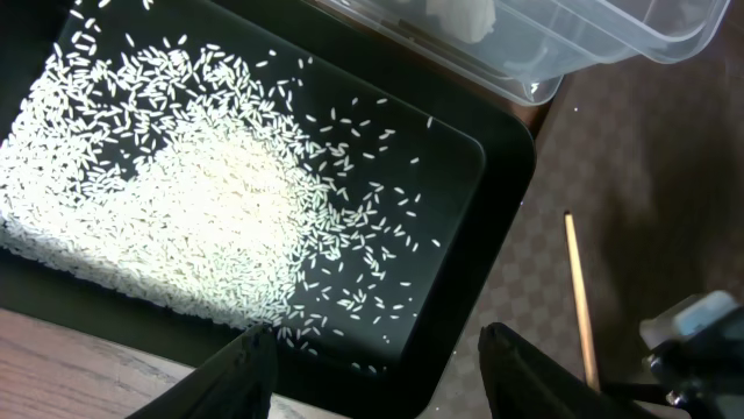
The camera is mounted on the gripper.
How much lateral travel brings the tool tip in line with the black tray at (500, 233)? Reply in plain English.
7.1 cm right to line up with the black tray at (500, 233).
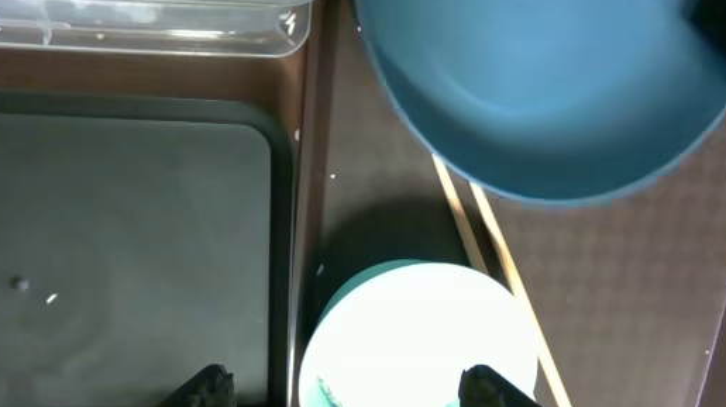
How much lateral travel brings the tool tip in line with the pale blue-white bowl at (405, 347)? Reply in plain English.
3.5 cm right to line up with the pale blue-white bowl at (405, 347).
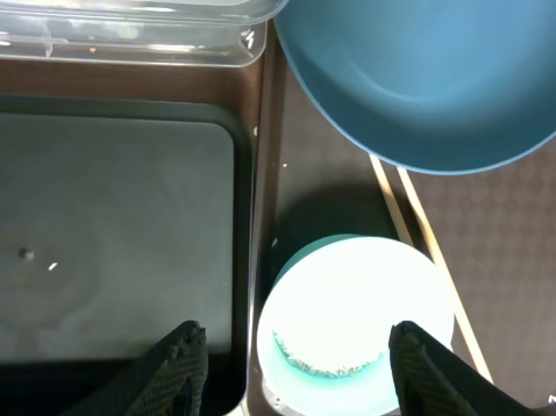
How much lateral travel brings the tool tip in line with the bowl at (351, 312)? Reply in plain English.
4.0 cm right to line up with the bowl at (351, 312).
